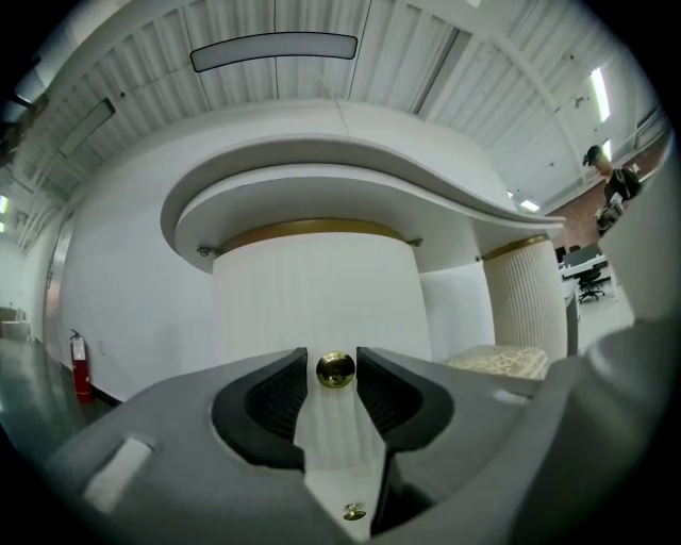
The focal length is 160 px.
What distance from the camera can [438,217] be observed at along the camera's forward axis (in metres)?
0.192

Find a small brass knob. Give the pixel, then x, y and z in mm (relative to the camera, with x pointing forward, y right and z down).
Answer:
(334,368), at (107, -3, 72)

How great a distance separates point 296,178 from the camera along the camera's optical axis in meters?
0.112

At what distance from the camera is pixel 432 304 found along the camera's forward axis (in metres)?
0.713

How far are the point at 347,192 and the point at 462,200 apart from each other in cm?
17.1

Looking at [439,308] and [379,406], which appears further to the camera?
[439,308]

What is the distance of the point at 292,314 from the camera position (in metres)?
0.126

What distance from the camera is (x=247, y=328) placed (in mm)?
127

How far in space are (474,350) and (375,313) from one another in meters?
0.516

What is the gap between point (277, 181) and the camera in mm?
112

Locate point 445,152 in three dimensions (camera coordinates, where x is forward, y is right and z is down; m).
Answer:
(1.150, 1.013, -1.117)

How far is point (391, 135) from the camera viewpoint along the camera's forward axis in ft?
3.516

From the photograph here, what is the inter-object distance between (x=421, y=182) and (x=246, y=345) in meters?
0.236

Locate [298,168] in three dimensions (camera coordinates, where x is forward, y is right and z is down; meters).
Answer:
(0.112, -0.031, -0.080)

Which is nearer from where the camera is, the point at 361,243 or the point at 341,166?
the point at 341,166

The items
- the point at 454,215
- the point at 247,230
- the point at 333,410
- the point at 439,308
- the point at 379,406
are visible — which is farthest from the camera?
the point at 439,308

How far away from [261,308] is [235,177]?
112 mm

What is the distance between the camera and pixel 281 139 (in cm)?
9.4
